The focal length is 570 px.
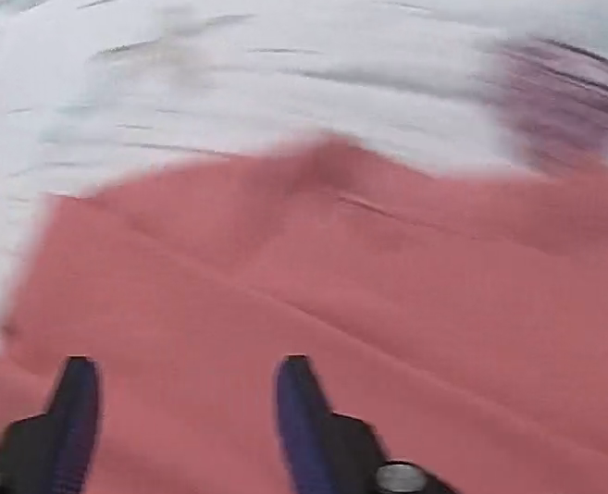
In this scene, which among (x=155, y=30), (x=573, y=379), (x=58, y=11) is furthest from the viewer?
(x=58, y=11)

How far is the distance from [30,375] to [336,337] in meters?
0.13

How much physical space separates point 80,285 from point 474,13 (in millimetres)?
261

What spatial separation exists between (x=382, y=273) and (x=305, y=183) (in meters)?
0.06

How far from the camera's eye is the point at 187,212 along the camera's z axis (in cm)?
25.9

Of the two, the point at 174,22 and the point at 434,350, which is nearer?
the point at 434,350

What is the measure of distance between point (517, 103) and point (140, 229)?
0.631 feet

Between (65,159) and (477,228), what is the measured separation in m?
0.24

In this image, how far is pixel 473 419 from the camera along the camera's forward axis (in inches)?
7.17

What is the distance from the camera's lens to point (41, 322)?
0.787 ft

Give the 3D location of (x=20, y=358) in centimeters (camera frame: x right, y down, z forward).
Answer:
(-12.6, 5.2, 23.1)

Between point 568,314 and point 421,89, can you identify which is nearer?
point 568,314

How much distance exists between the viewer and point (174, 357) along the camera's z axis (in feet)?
0.72

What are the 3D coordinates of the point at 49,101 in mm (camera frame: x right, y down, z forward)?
(-178, -104, 365)

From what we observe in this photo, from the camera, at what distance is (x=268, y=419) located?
0.647ft

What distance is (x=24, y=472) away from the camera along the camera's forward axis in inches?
3.00

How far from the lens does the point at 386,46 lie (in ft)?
0.98

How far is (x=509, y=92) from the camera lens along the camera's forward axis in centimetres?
26.2

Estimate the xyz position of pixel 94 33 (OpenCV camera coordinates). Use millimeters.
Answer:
(-159, -168, 400)

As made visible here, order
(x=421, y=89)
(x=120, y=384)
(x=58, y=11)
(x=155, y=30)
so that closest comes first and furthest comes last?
(x=120, y=384) < (x=421, y=89) < (x=155, y=30) < (x=58, y=11)

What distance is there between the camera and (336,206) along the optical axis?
24.4cm

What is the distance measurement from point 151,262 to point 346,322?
9.3 cm

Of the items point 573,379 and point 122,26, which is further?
point 122,26
